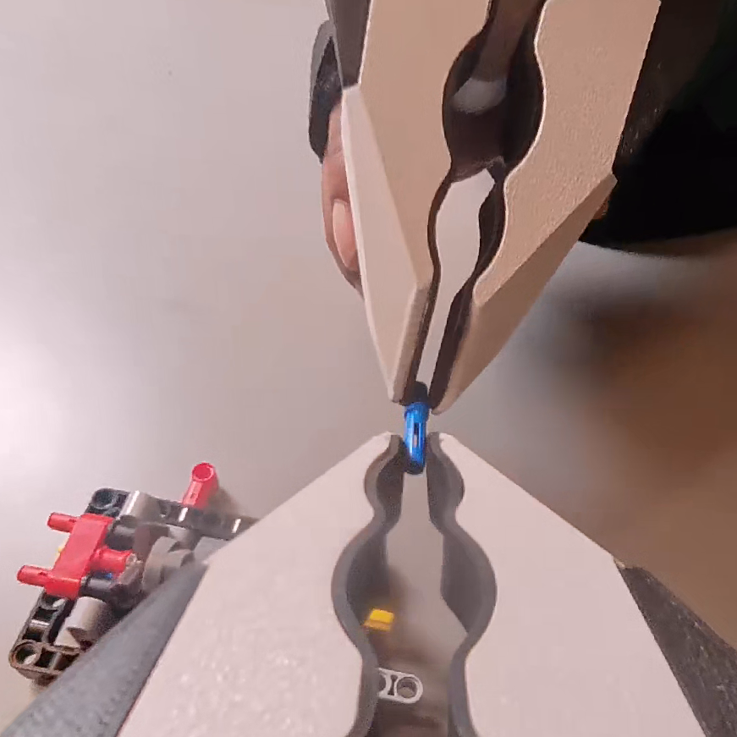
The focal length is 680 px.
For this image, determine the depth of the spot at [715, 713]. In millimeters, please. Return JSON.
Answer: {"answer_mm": 66}
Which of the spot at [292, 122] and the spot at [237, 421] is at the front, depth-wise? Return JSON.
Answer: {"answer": "spot at [237, 421]"}
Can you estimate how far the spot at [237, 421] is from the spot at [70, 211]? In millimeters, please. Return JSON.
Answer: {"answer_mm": 137}
